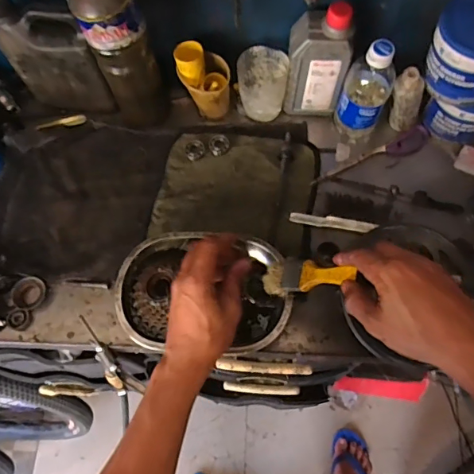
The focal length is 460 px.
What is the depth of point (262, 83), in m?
0.644
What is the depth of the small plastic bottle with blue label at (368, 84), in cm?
63.9
